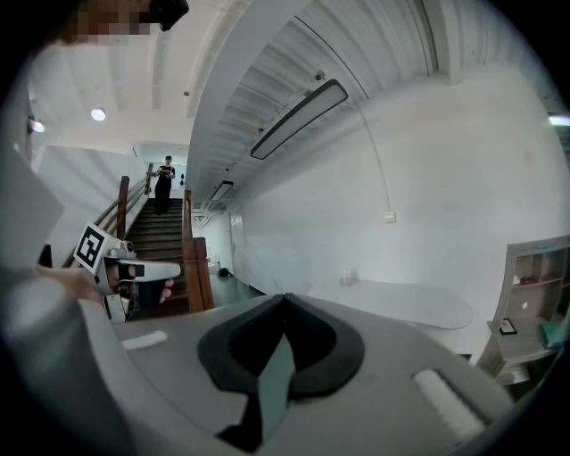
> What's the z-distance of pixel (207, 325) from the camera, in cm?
5.4 cm
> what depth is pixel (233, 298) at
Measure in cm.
257.9 cm
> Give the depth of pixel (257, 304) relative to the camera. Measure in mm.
89 mm
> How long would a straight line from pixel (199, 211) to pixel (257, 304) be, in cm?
509.9 cm
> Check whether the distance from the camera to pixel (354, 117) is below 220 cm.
yes
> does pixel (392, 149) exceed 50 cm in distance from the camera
yes
